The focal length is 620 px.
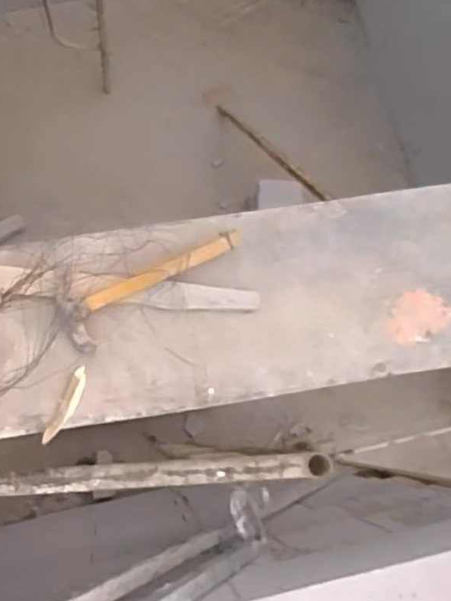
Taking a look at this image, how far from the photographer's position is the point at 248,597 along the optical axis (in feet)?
3.699

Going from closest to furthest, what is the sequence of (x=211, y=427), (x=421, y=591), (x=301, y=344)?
(x=301, y=344) → (x=421, y=591) → (x=211, y=427)

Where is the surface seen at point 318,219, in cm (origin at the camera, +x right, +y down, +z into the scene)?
(15.2, -13.8, 108.3)

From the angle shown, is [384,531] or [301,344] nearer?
[301,344]

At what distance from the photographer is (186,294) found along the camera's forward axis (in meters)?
0.983

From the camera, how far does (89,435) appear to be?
2840 millimetres

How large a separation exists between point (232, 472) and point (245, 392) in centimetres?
16.0

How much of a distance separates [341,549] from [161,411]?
609 millimetres

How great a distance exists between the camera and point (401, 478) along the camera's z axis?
6.585 feet

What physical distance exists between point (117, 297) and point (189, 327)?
0.419 ft

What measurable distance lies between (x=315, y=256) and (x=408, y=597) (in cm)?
63.1

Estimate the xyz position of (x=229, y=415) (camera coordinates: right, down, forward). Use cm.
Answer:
(0.4, 52.8, 290.7)

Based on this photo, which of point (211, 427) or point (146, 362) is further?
point (211, 427)

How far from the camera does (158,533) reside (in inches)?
77.76

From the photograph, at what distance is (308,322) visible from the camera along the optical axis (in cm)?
103.9

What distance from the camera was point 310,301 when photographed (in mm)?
1049

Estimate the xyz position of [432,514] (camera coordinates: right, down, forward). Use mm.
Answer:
(455, 481, 1487)

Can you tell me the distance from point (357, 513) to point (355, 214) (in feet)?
2.880

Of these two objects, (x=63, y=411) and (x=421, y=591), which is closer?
(x=63, y=411)

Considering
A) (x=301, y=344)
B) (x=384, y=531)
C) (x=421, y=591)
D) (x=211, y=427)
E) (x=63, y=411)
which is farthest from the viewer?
(x=211, y=427)

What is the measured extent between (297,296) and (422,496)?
0.919m

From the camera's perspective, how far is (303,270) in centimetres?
106.0

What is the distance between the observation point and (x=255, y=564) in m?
1.317
